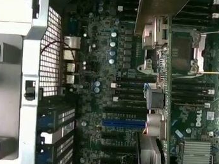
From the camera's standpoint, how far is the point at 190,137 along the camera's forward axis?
1.254 feet

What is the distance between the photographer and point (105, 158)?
1.299ft

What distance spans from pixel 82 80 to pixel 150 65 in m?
0.11

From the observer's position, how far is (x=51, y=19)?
0.33 metres

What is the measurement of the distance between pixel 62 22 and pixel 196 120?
250 millimetres

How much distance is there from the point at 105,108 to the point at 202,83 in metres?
0.16

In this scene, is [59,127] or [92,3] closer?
[59,127]

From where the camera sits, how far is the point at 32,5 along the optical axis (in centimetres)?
27.1

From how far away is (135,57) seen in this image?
1.287 ft

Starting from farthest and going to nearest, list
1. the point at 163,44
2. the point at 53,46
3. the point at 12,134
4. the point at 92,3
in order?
the point at 12,134
the point at 92,3
the point at 53,46
the point at 163,44

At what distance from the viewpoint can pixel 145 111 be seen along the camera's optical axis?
0.39 metres

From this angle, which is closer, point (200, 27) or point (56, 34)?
point (56, 34)

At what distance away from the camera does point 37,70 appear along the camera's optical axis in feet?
0.83

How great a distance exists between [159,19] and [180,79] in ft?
0.88

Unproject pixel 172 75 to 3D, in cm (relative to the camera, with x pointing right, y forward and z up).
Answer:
(9.9, 38.6, 0.9)

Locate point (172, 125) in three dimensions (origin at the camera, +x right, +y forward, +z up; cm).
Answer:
(10.0, 38.5, -6.9)

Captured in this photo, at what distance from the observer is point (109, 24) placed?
398 mm

